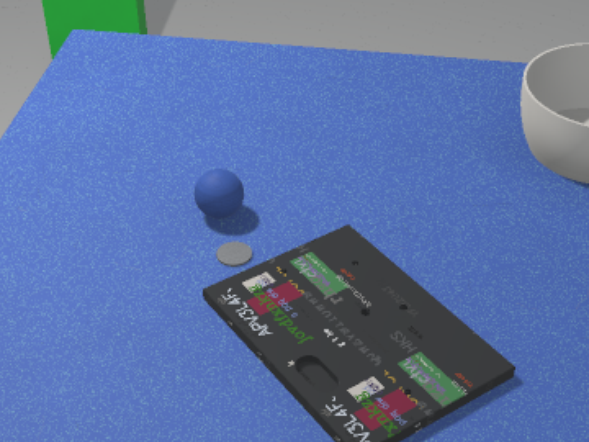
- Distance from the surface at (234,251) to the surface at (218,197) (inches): 1.6
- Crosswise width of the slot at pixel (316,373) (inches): 0.7
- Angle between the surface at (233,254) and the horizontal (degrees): 1
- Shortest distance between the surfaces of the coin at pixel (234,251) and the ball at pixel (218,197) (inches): 0.9
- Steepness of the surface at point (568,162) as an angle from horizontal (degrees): 73
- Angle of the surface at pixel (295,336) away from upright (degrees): 90
